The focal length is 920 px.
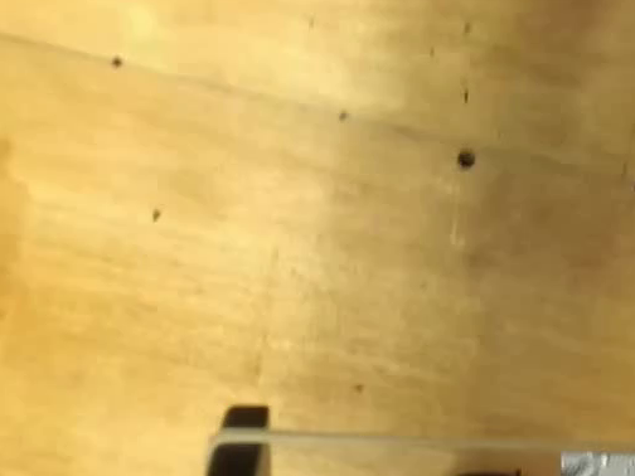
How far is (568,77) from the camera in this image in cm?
49.2

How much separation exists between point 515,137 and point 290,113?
12.1 cm

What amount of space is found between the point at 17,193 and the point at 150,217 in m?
0.077

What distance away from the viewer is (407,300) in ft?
1.609

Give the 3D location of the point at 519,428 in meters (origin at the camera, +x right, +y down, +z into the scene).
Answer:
(0.106, 0.101, 0.477)

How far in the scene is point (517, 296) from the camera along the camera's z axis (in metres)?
0.485

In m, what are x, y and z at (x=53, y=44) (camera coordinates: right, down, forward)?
(-0.146, -0.106, 0.526)

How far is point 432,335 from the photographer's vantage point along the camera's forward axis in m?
0.487

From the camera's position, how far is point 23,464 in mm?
499

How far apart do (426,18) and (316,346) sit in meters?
0.186

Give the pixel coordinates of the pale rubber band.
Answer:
(400, 442)

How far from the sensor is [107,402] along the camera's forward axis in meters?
0.499

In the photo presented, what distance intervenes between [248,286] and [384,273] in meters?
0.074

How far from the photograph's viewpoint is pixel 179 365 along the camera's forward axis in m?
0.498

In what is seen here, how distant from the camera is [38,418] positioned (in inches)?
19.74
